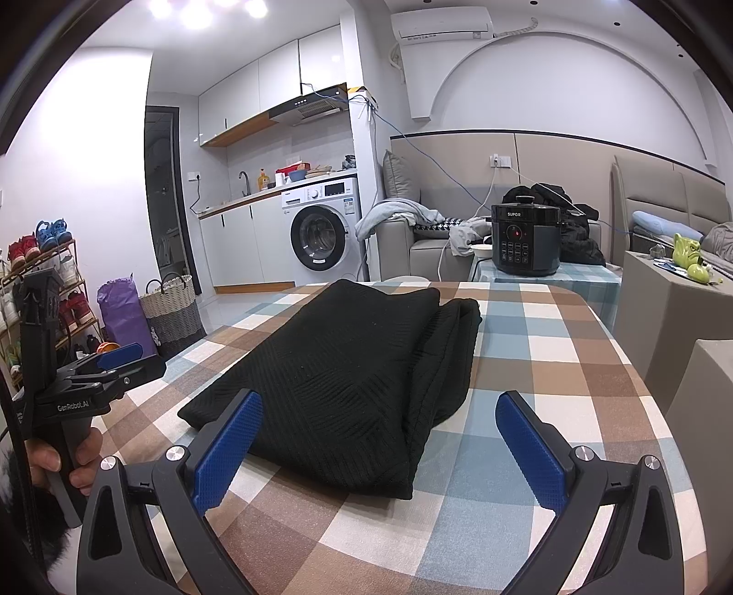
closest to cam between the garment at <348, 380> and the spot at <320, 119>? the garment at <348, 380>
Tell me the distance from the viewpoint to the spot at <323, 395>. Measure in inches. 10.7 inches
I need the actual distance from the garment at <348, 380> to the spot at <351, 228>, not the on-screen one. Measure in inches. 75.9 inches
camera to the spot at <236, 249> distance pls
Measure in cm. 266.7 centimeters
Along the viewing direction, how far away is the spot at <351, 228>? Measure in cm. 205.3 centimeters
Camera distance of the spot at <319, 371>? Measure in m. 0.307 meters
